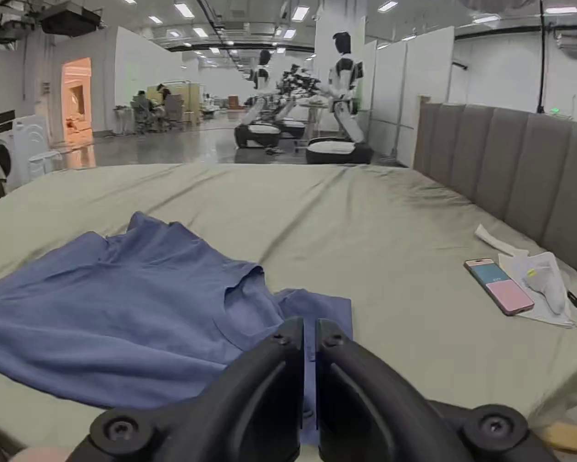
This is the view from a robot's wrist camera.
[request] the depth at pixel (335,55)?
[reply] 5.22 meters
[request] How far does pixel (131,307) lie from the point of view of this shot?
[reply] 0.32 meters
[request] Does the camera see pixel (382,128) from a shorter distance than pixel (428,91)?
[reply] no
